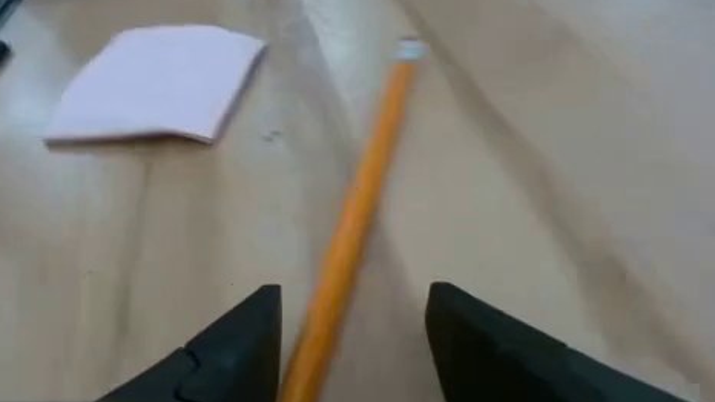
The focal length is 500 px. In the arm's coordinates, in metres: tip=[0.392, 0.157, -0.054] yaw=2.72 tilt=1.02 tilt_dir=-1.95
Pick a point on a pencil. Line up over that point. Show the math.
Pencil: at (345, 255)
Where the gripper would land: (356, 319)
Gap right in the picture ≈ -0.002 m
Gap up in the picture ≈ 0.017 m
Picture right, in the arm's axes = (cos(yaw), sin(yaw)) = (cos(2.72), sin(2.72)) = (-0.912, 0.409)
Picture up, in the arm's axes = (-sin(yaw), cos(yaw)) = (-0.409, -0.912)
Move = gap right × picture right + gap up × picture up = -0.002 × (-0.912, 0.409) + 0.017 × (-0.409, -0.912) = (-0.005, -0.016) m
New position = tip + move = (0.392, 0.157) + (-0.005, -0.016) = (0.387, 0.141) m
Length of the move = √((-0.005)² + (-0.016)²) = 0.017 m
Already lined up (within 0.02 m)? 0.017 < 0.02, so yes
